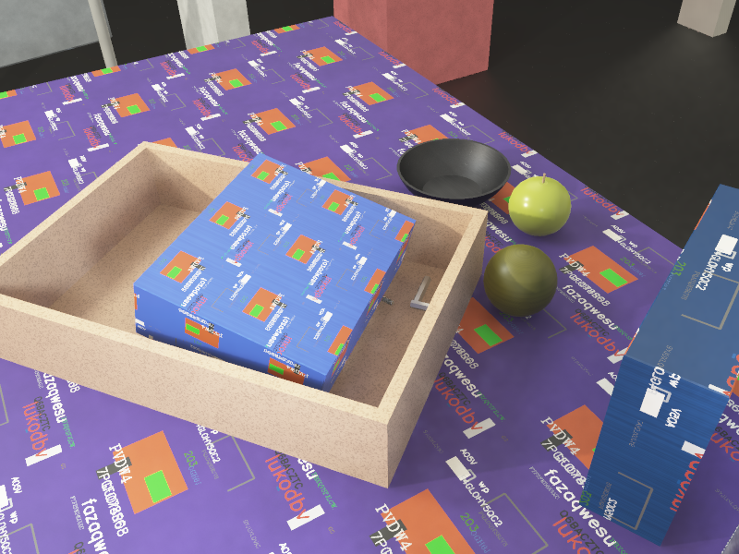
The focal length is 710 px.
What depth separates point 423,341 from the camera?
0.53 m

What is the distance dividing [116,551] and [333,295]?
24.1cm

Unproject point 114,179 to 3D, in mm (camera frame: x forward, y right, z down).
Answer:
(719, -259, -99)

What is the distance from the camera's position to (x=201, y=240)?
22.85 inches

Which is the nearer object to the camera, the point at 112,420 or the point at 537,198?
the point at 112,420

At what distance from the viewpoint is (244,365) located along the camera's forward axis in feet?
1.80

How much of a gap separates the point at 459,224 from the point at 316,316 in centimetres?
18.4

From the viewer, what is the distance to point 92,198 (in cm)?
69.6

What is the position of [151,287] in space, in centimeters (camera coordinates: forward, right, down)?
(53.7, -16.5, 0.8)

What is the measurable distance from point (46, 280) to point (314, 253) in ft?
0.87

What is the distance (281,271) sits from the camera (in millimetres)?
575

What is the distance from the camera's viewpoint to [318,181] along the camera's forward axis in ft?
2.17

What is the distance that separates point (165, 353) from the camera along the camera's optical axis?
525 mm

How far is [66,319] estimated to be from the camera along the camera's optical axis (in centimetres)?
55.6

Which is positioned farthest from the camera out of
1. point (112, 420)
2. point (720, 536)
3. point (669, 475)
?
point (112, 420)

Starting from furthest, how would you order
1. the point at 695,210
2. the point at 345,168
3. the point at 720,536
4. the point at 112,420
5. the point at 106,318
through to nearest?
the point at 695,210
the point at 345,168
the point at 106,318
the point at 112,420
the point at 720,536

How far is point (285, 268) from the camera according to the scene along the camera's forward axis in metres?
0.58

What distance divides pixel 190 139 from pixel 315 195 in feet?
1.12

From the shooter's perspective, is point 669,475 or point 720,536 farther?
point 720,536

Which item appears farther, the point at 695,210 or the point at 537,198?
the point at 695,210

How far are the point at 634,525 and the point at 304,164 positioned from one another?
21.75 inches

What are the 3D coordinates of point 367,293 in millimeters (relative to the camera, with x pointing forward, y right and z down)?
(578, -2, 13)

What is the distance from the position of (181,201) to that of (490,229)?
34.0 centimetres
